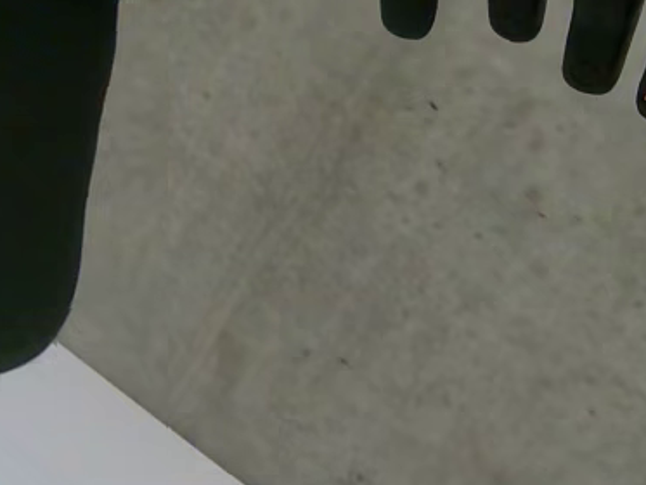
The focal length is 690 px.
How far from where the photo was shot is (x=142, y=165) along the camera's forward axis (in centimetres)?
75.5

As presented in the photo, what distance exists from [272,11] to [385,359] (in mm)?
372

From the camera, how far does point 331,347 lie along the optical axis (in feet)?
2.24

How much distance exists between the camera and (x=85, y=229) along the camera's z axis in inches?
30.43

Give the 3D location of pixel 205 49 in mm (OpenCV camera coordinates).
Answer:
(-121, -201, 737)

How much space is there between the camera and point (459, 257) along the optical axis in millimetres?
647

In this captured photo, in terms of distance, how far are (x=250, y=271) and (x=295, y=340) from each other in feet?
0.28

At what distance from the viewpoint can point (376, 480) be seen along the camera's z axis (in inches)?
26.14

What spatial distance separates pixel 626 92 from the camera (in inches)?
23.87

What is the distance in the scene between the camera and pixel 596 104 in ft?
2.01

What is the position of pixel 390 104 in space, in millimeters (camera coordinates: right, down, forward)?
(67, -135, 674)

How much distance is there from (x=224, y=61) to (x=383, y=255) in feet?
0.87

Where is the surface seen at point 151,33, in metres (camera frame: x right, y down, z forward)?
(-0.181, -0.222, 0.757)

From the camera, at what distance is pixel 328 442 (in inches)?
26.80

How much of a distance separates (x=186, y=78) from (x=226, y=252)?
0.618 ft

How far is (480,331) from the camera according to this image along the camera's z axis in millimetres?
639

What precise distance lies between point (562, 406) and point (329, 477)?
0.24 meters

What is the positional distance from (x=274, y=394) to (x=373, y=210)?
0.698ft
